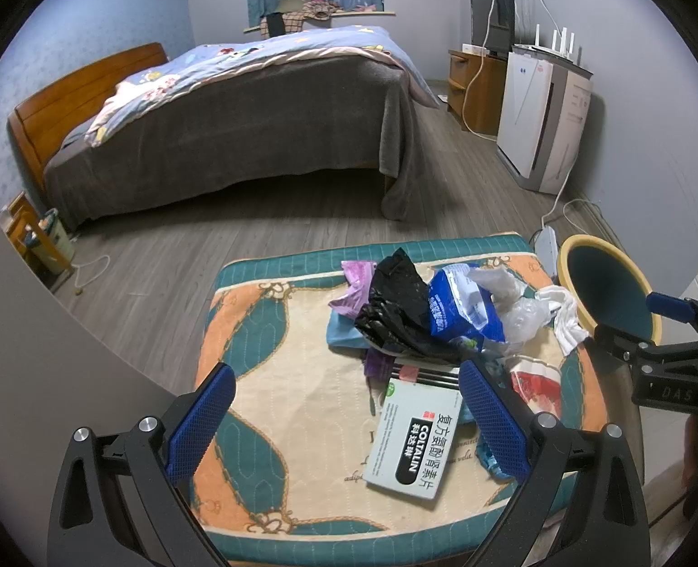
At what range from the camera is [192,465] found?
0.207ft

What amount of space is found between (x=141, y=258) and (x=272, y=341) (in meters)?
0.850

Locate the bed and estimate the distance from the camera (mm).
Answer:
(239, 136), 721 mm

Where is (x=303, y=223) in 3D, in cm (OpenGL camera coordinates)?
(-14.1, 18.6, -84.9)

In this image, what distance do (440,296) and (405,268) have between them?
0.061 metres

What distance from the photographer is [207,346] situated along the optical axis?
328mm

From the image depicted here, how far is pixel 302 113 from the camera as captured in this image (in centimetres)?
66.6

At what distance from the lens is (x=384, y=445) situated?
0.729 feet

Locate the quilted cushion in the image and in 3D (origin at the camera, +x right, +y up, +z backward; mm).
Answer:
(275, 349), at (-89, -81, -327)

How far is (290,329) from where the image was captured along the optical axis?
0.344 metres

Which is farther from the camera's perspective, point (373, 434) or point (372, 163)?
point (372, 163)

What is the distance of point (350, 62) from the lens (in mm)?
562

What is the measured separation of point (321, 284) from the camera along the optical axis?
379 mm

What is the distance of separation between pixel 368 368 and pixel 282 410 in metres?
0.106

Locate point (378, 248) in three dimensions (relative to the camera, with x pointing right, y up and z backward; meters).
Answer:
(0.044, 0.052, -0.412)

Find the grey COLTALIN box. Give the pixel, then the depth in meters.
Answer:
(414, 444), 0.213 meters

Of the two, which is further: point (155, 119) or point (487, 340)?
point (155, 119)

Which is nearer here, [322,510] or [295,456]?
[322,510]

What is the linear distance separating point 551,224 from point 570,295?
0.717 meters

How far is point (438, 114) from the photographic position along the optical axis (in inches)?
63.10
